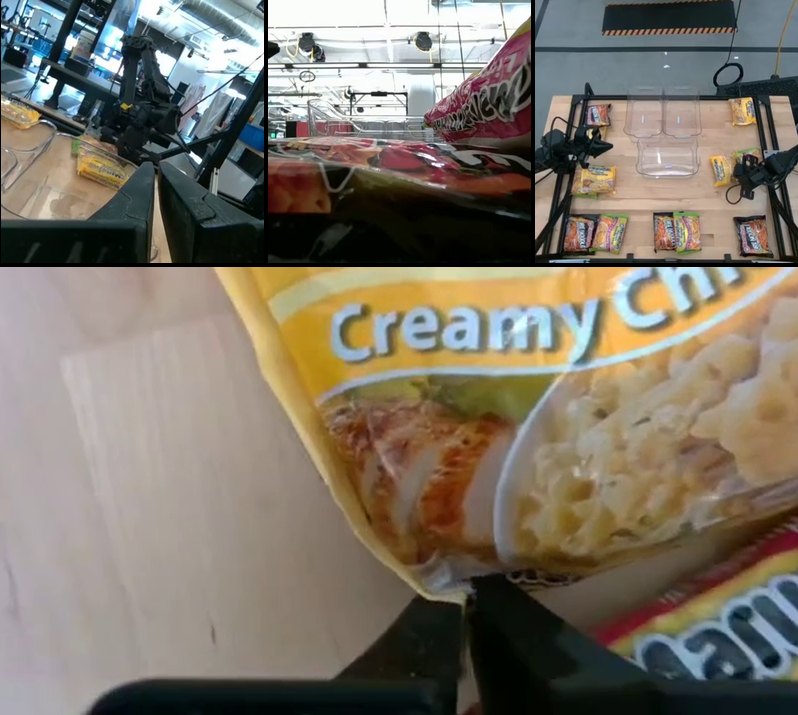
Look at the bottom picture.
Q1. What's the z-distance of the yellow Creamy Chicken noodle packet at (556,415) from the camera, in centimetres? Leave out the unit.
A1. 7.8

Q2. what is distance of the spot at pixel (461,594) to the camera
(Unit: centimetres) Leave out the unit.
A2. 8.9

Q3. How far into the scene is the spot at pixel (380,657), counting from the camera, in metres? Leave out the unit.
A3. 0.063

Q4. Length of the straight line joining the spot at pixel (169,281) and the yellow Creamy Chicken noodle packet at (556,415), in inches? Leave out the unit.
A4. 3.5

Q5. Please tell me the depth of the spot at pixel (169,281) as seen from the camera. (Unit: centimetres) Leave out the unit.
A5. 10.6

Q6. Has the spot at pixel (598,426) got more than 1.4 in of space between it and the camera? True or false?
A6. true

